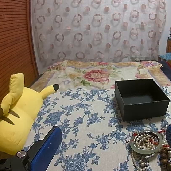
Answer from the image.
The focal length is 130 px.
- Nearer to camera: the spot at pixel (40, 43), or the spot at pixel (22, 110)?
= spot at pixel (22, 110)
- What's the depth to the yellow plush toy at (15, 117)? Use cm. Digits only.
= 52.9
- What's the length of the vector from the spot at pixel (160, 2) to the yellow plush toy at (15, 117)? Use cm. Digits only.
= 249.5
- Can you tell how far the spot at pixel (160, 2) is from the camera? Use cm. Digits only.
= 163.8
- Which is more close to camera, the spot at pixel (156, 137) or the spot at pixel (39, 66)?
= spot at pixel (156, 137)
